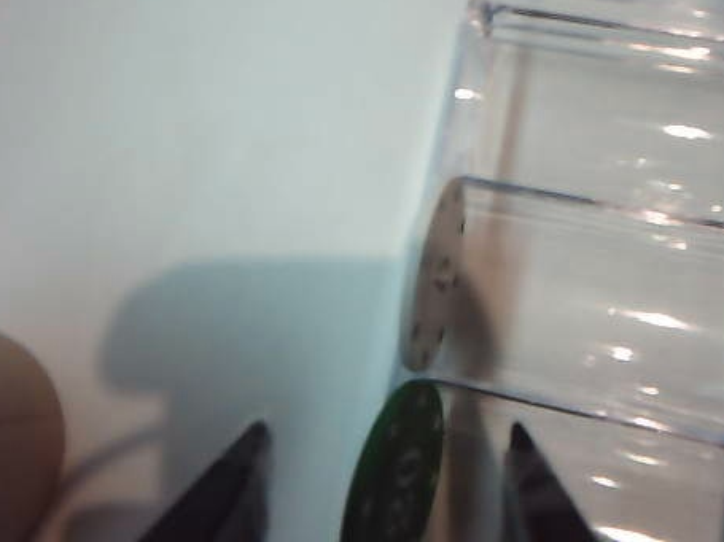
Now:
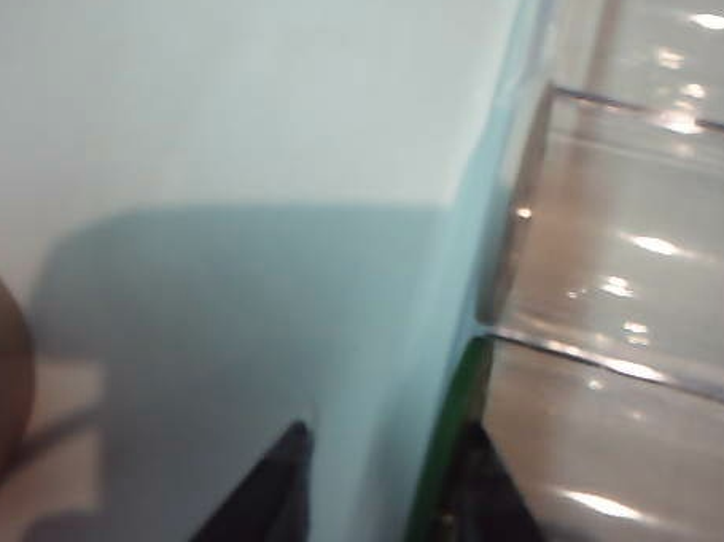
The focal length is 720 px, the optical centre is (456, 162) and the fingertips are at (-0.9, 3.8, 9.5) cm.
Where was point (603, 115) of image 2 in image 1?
[512, 192]
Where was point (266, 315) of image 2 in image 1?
[248, 364]
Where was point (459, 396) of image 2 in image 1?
[387, 427]
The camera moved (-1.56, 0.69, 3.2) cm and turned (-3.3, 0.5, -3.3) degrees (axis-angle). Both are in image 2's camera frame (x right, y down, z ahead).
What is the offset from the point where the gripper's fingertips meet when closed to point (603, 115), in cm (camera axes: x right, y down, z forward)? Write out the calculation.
Match in image 1: (512, 192)
Lens distortion: small
With the camera's turn undone = (512, 192) rotated by (3.3, -0.5, 3.3) degrees = (505, 154)
Disparity in x = 505 - 603 = -98 px
Pixels from centre = 505 - 456 = 49 px
Depth = (focal length * move right - pixels from centre * move ahead) / disparity = (720 * (-1.56) - 49 * 3.2) / (-98) = (-1123.2 - 156.8) / (-98) = -1280 / (-98) = 13.1 cm
Right of the camera = (x - centre x) * depth / focal length = (603 - 456) * 13.1 / 720 = 2.7 cm
Down from the camera = (y - centre y) * depth / focal length = (115 - 162) * 13.1 / 720 = -0.9 cm
Offset = (right, down, depth) - fingertips = (2.7, -0.9, 13.1) - (-0.9, 3.8, 9.5) = (3.6, -4.7, 3.6) cm
Would the fingertips close on that exact spot? no
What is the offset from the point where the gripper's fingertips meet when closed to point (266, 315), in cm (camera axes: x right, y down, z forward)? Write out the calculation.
Match in image 1: (248, 364)
Lens distortion: small
With the camera's turn undone = (248, 364) rotated by (3.3, -0.5, 3.3) degrees = (234, 308)
Disparity in x = 234 - 266 = -32 px
Pixels from centre = 234 - 456 = -222 px
Depth = (focal length * move right - pixels from centre * move ahead) / disparity = (720 * (-1.56) - (-222) * 3.2) / (-32) = (-1123.2 - (-710.4)) / (-32) = -412.8 / (-32) = 12.9 cm
Right of the camera = (x - centre x) * depth / focal length = (266 - 456) * 12.9 / 720 = -3.4 cm
Down from the camera = (y - centre y) * depth / focal length = (315 - 162) * 12.9 / 720 = 2.7 cm
Offset = (right, down, depth) - fingertips = (-3.4, 2.7, 12.9) - (-0.9, 3.8, 9.5) = (-2.5, -1.1, 3.4) cm
Would the fingertips close on that exact spot? no
